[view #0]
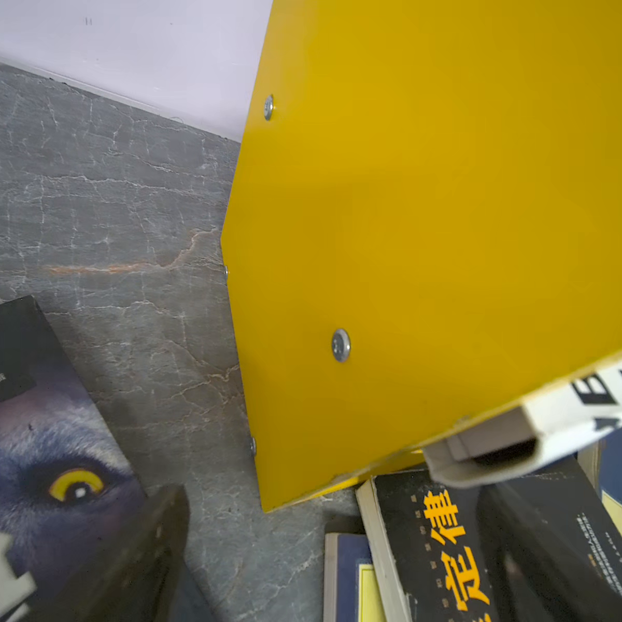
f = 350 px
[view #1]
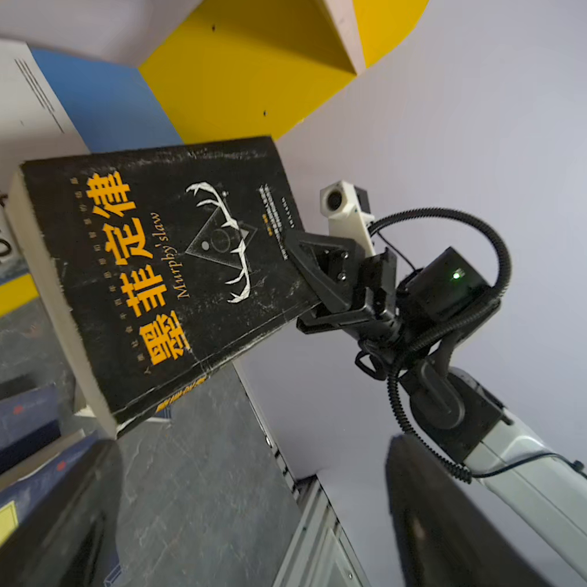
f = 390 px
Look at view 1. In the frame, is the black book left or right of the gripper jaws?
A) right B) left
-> B
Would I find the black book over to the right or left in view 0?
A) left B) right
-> B
